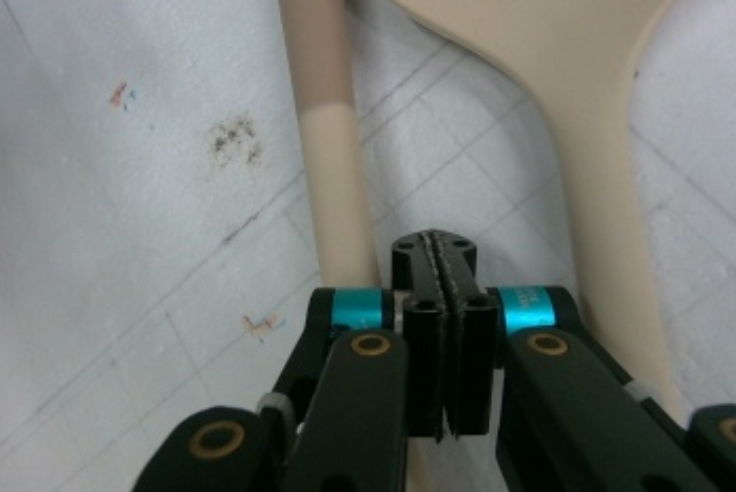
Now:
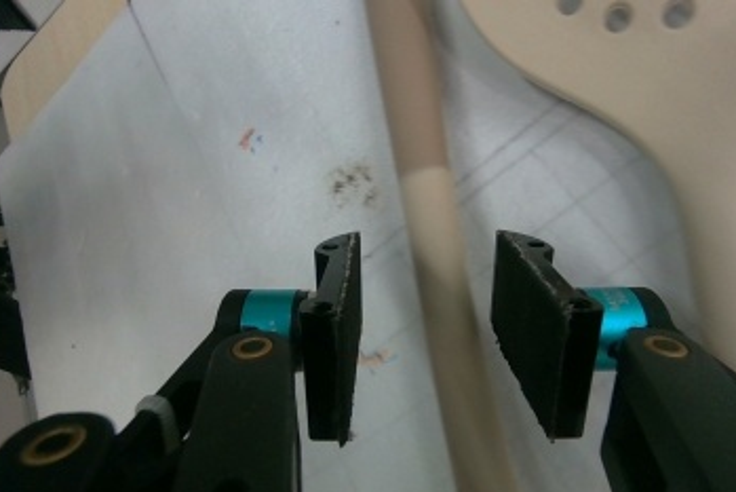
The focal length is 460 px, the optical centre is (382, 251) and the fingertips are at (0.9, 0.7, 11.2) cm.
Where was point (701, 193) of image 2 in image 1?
[578, 133]
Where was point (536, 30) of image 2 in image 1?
out of view
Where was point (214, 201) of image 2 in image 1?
[84, 166]
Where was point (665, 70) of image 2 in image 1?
[546, 7]
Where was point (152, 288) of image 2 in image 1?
[19, 268]
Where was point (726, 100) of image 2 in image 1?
[602, 37]
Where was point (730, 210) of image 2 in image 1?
[605, 149]
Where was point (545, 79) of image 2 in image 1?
[431, 19]
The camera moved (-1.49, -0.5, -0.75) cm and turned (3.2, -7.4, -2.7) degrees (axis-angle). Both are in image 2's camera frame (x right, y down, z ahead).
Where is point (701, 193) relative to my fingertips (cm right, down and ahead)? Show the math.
Match in image 1: (578, 133)
Lens distortion: small
Without the rotation = (578, 133) rotated by (-3.2, 7.4, 2.7) degrees = (655, 164)
Disparity in x = 655 − 701 = -46 px
Pixels from centre = 655 − 382 = 273 px
Depth = (focal length × move right − pixels from centre × move ahead) / disparity = (460 × (-1.49) − 273 × (-0.75)) / (-46) = (-685.4 − (-204.75)) / (-46) = -480.65 / (-46) = 10.4 cm
Right of the camera = (x − centre x) × depth / focal length = (701 − 382) × 10.4 / 460 = 7.2 cm
Down from the camera = (y − centre y) × depth / focal length = (193 − 251) × 10.4 / 460 = -1.3 cm
Offset = (right, down, depth) − fingertips = (7.2, -1.3, 10.4) − (0.9, 0.7, 11.2) = (6.3, -2.0, -0.8) cm
Between the fingers? no
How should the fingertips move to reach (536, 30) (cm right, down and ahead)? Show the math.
Match in image 1: out of view, so can't triangulate
Estimated depth ≈ 12.1 cm
Right of the camera = (x − centre x) × depth / focal length = (536 − 382) × 12.1 / 460 = 4.1 cm
Down from the camera = (y − centre y) × depth / focal length = (30 − 251) × 12.1 / 460 = -5.8 cm
Offset = (right, down, depth) − fingertips = (4.1, -5.8, 12.1) − (0.9, 0.7, 11.2) = (3.2, -6.5, 0.9) cm
Between the fingers? no
